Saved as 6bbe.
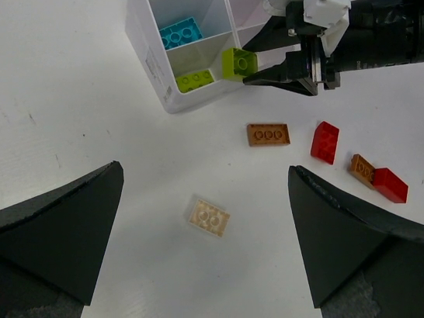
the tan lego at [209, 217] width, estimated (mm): 30
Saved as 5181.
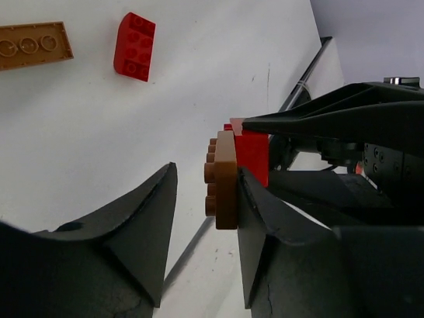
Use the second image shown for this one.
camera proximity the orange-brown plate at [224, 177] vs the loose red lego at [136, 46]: orange-brown plate
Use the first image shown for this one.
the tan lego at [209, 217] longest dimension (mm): 46
